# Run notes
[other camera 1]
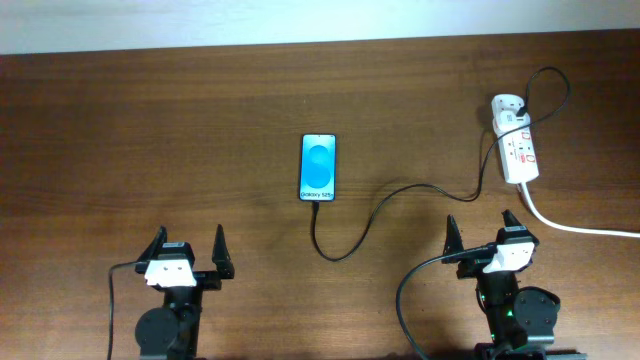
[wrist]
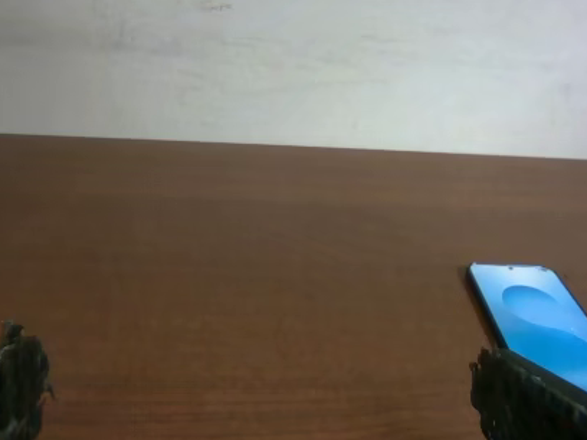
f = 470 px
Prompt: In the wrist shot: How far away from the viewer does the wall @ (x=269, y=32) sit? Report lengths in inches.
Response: 21.8 inches

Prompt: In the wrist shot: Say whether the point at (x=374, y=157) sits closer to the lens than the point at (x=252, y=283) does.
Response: no

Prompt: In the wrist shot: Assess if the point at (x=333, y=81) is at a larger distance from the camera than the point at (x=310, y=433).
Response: yes

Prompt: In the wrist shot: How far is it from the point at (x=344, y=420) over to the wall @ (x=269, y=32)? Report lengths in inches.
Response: 17.5 inches

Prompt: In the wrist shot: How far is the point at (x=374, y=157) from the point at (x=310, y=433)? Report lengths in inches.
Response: 16.3 inches

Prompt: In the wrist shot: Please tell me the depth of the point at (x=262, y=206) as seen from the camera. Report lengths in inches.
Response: 19.3 inches

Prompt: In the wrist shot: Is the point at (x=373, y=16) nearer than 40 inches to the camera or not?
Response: yes

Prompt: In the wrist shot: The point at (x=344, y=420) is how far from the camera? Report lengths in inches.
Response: 11.2 inches

